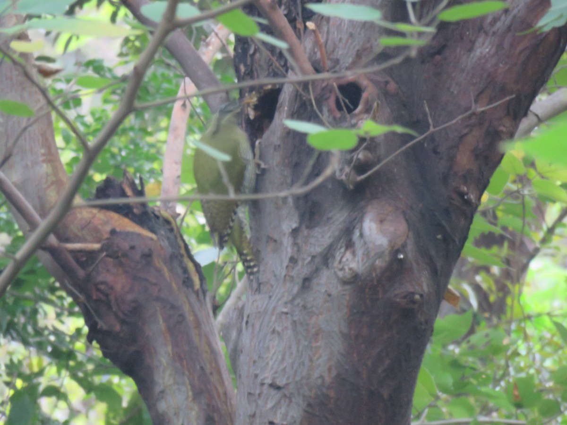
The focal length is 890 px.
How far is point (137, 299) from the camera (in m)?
1.671
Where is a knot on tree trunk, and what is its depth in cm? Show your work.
Pixel: (372, 243)
Endpoints: (342, 282), (397, 210)
Span in pixels = sqrt((397 - 342)^2 + (282 - 210)^2) = 91 px
Real span: about 15.1 cm
Distance = focal length * real span / span in pixels = 890 * 15.1 / 91 = 147.7 cm
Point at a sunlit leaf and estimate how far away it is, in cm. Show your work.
Pixel: (380, 129)
Endpoints: (356, 130), (416, 133)
Span in pixels = sqrt((416 - 356)^2 + (133 - 130)^2) = 60 px
Real span: about 7.1 cm
Distance = focal length * real span / span in pixels = 890 * 7.1 / 60 = 105.3 cm
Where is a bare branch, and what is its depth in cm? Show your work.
Pixel: (284, 80)
Endpoints: (134, 107), (411, 53)
Span in pixels = sqrt((411 - 134)^2 + (107 - 53)^2) = 282 px
Real span: about 32.4 cm
Distance = focal length * real span / span in pixels = 890 * 32.4 / 282 = 102.3 cm
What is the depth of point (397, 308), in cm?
147.4
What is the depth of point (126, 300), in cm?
166.6
